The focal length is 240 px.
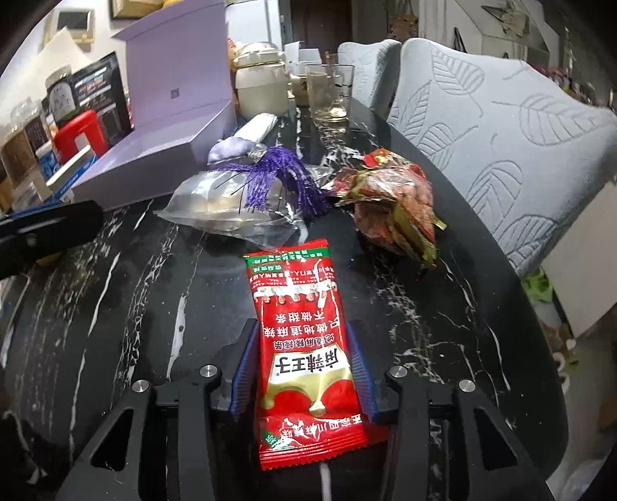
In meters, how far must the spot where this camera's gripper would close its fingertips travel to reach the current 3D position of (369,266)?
0.062

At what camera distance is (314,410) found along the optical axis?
9.2 cm

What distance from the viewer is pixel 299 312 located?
0.398ft

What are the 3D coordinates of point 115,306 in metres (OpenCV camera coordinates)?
(-0.151, 0.035, 0.143)

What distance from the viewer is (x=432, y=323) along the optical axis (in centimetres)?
12.6

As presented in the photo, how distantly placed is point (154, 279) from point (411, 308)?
186 millimetres

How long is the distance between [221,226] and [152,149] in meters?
0.368

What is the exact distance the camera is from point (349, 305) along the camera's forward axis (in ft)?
0.456

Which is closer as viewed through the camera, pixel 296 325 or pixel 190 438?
pixel 190 438

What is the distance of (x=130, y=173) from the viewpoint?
0.208m

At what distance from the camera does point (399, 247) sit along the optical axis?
0.132 meters

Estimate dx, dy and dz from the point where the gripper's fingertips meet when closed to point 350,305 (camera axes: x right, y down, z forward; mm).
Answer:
(27, -11, 10)

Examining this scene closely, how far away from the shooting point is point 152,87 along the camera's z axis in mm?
287

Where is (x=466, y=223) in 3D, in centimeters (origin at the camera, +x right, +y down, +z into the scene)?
(15.2, -3.7, 18.4)

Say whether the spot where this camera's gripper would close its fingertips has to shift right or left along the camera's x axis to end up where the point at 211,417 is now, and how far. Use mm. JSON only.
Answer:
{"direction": "left", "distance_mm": 30}

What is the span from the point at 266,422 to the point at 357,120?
0.455 meters

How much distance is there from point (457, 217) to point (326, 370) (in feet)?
0.609

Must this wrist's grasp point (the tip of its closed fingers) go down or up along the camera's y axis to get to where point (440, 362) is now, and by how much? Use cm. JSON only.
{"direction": "down", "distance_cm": 2.0}

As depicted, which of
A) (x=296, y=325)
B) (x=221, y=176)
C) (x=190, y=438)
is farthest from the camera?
(x=221, y=176)

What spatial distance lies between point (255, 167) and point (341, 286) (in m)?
0.108

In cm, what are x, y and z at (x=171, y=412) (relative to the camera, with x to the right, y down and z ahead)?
(-4.7, 5.3, 6.2)

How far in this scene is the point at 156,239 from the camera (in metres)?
0.190

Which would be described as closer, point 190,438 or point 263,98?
point 190,438

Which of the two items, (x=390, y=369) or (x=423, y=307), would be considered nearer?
(x=390, y=369)

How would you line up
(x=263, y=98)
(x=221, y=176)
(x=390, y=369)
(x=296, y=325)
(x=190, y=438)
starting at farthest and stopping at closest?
(x=263, y=98) → (x=221, y=176) → (x=296, y=325) → (x=390, y=369) → (x=190, y=438)

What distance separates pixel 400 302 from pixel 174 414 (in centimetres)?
13.3

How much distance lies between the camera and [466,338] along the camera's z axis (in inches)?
4.59
